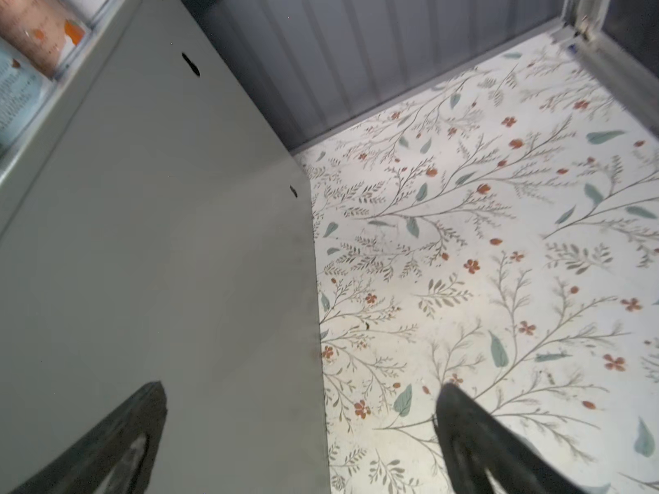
I'd like the distance from the camera to point (x=294, y=228). Answer in cm.
Around 41 centimetres
the camera and point (x=338, y=305) more than 20 centimetres apart?
Yes
Give the depth of point (x=395, y=450) relative to the camera. Answer in cm.
Around 31 centimetres
